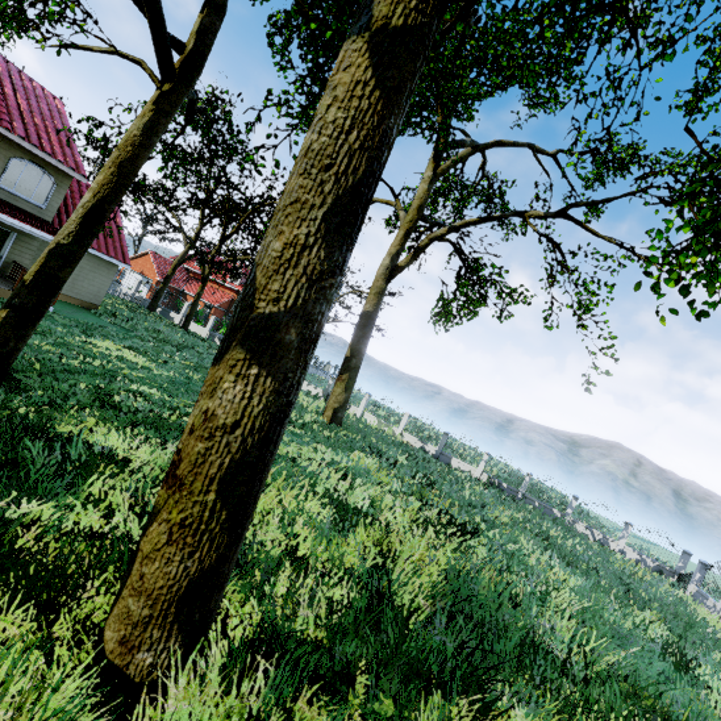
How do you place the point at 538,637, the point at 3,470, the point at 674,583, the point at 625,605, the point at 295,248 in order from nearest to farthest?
the point at 295,248, the point at 3,470, the point at 538,637, the point at 625,605, the point at 674,583

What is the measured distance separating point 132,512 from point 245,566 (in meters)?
1.90

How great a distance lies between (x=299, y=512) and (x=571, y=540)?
18.0 m

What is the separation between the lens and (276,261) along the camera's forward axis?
370 cm

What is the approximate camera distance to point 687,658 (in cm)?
1171

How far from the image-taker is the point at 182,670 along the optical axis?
162 inches

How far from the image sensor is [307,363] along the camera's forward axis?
4.00m

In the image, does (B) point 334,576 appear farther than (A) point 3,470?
Yes

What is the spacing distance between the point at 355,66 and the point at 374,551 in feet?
26.9

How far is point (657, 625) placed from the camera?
1393cm

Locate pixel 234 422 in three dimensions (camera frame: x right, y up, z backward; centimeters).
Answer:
(-111, -56, -379)

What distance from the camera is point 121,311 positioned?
2842 centimetres

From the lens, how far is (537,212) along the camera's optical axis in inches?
837

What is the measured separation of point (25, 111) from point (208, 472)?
24.1 meters

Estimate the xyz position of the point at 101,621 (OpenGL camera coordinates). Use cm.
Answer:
(-253, -257, -425)

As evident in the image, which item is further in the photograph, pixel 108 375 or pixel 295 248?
pixel 108 375

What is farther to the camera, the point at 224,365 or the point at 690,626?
the point at 690,626

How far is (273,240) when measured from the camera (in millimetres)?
3779

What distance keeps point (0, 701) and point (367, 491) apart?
10.1 meters

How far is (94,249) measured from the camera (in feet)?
79.4

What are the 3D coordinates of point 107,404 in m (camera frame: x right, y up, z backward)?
(-6.50, -1.14, -11.15)

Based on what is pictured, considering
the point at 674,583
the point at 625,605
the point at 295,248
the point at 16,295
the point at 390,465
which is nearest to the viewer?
the point at 295,248

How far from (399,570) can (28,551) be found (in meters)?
6.14
